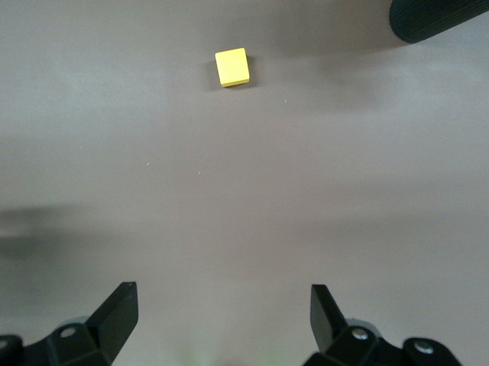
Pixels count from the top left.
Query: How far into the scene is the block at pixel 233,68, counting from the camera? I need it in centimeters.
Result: About 48.6 cm.
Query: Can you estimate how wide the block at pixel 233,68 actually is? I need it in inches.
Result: Around 2.0 in, I'd say.
